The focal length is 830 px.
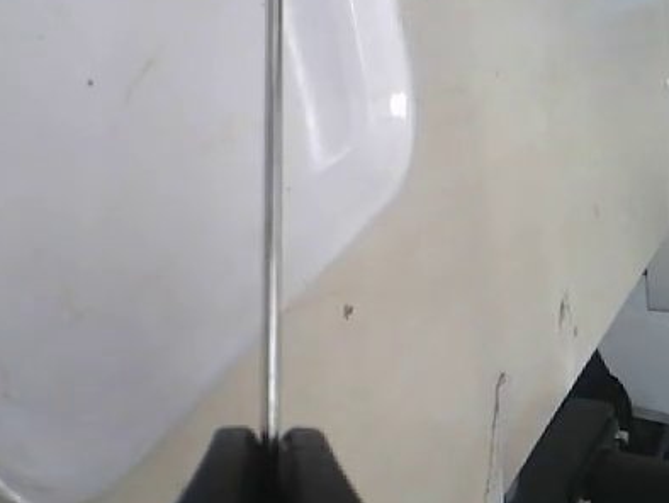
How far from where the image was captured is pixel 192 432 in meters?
0.207

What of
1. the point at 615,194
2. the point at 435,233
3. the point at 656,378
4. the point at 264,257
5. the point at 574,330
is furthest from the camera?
the point at 656,378

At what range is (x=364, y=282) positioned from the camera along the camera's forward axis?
0.931 ft

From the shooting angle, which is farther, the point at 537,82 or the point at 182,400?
the point at 537,82

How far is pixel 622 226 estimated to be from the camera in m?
0.611

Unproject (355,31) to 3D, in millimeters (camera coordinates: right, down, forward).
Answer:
(6, -70, 268)

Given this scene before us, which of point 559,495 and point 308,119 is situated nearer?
point 308,119

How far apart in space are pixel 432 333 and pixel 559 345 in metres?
0.177

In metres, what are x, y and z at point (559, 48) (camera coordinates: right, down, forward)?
(0.121, -0.110, 0.470)

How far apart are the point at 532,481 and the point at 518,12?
22.8 cm

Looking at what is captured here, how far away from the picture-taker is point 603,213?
0.567 meters

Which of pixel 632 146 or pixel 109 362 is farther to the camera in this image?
pixel 632 146

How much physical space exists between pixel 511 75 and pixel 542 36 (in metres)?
0.053

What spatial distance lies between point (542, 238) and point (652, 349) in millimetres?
1320

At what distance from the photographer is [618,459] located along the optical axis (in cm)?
45.2

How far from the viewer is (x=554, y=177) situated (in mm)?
468

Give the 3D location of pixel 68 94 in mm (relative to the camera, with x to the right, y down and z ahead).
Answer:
(-54, -32, 167)

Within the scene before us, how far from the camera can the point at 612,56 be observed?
56.8 cm

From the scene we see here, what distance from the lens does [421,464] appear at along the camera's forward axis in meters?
0.330

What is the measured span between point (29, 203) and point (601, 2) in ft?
1.532

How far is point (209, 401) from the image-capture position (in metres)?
0.213

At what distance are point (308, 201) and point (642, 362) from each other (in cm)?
157.6

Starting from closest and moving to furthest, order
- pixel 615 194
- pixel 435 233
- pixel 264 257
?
pixel 264 257 < pixel 435 233 < pixel 615 194
